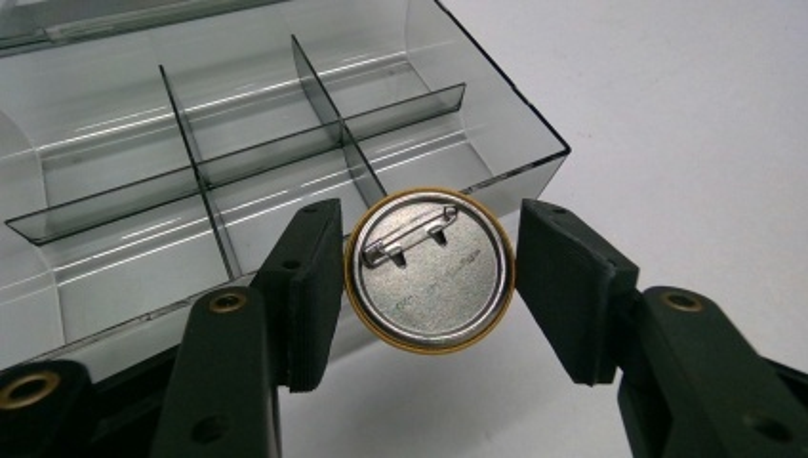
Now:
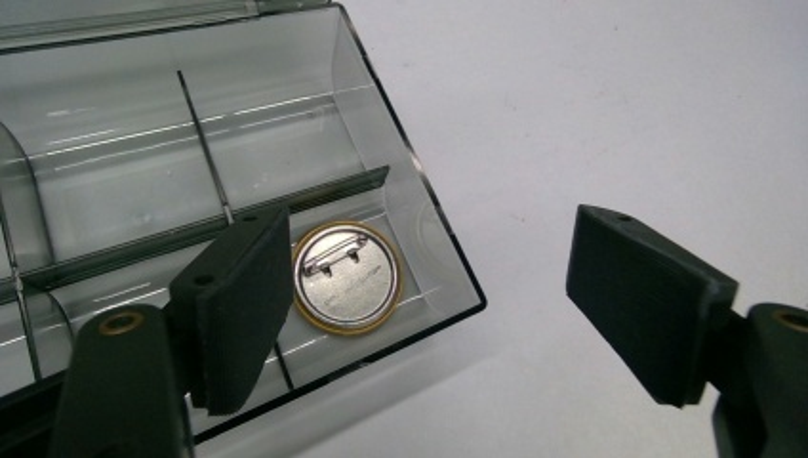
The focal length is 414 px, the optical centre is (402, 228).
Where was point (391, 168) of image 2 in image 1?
[468, 85]
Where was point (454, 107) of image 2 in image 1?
[509, 58]
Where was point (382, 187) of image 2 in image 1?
[459, 110]
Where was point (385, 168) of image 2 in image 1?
[460, 86]
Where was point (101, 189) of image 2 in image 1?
[236, 131]
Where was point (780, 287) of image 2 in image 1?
out of view
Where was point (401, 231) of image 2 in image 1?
[480, 142]
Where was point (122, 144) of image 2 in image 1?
[248, 101]
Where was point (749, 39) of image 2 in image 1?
out of view
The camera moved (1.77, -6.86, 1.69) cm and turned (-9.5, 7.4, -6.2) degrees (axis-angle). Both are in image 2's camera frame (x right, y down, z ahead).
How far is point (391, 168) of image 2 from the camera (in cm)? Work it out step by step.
Same point in image 1: (468, 85)
Lens distortion: small
Corrected for the turn = (468, 85) rotated by (9.5, -7.4, 6.2) degrees = (437, 11)
Shift in y = 11 - 168 = -157 px
Pixels from centre = 11 - 228 = -217 px
Depth = (focal length · move down - pixels from centre · move ahead) / shift = (414 · (-6.86) - (-217) · 1.69) / (-157) = (-2840.04 - (-366.73)) / (-157) = -2473.31 / (-157) = 15.8 cm
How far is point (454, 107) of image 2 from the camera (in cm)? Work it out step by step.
Same point in image 1: (509, 58)
Lens distortion: small
Corrected for the turn = (509, 58) rotated by (9.5, -7.4, 6.2) degrees = (482, -12)
Shift in y = -12 - 107 = -119 px
Pixels from centre = -12 - 228 = -240 px
Depth = (focal length · move down - pixels from centre · move ahead) / shift = (414 · (-6.86) - (-240) · 1.69) / (-119) = (-2840.04 - (-405.6)) / (-119) = -2434.44 / (-119) = 20.5 cm
